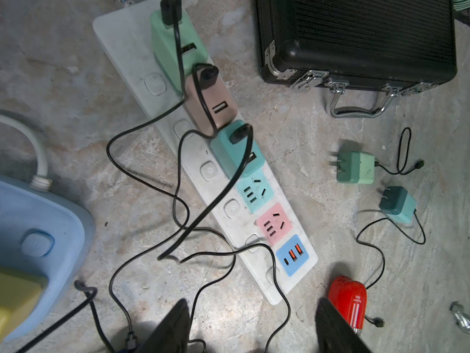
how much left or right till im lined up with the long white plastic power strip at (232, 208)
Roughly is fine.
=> 2 centimetres left
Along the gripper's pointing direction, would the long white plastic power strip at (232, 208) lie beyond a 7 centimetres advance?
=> yes
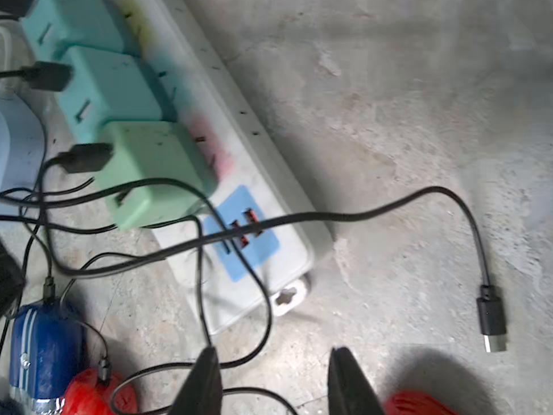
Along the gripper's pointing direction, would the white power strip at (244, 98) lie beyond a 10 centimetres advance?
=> yes
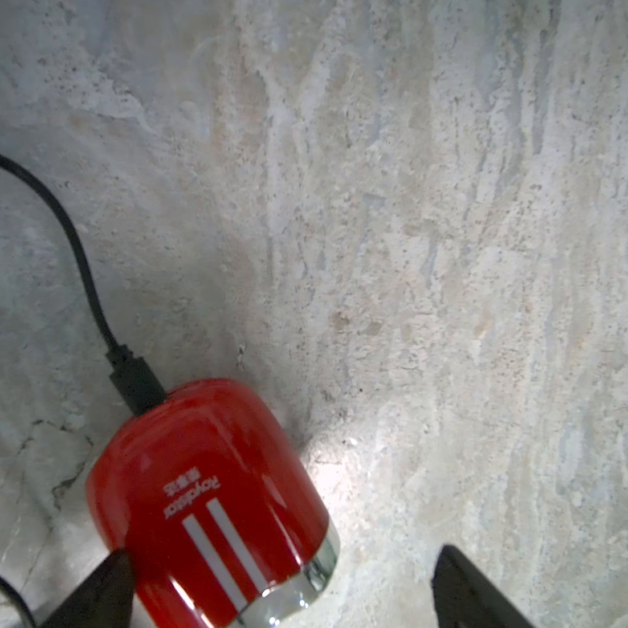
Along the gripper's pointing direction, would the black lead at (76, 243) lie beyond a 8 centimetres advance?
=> no
